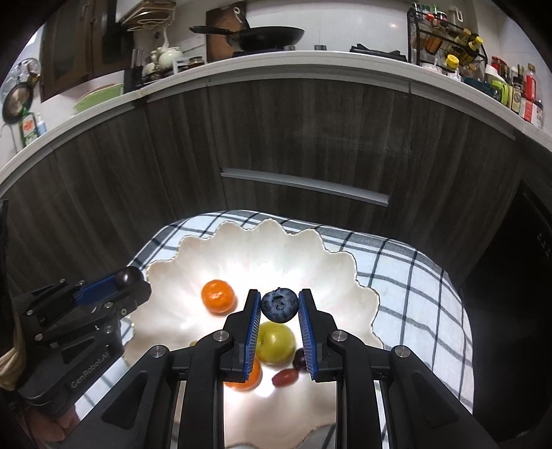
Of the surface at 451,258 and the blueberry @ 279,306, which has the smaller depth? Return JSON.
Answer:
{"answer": "blueberry @ 279,306"}
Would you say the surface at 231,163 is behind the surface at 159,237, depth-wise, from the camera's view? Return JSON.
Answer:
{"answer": true}
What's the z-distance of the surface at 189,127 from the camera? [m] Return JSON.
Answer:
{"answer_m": 0.655}
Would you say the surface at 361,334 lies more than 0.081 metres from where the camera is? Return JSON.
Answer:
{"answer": true}
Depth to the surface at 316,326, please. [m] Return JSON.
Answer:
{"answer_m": 0.086}
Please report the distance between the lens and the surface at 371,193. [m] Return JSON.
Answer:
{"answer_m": 0.582}
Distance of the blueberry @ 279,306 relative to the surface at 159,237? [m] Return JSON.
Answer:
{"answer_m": 0.358}
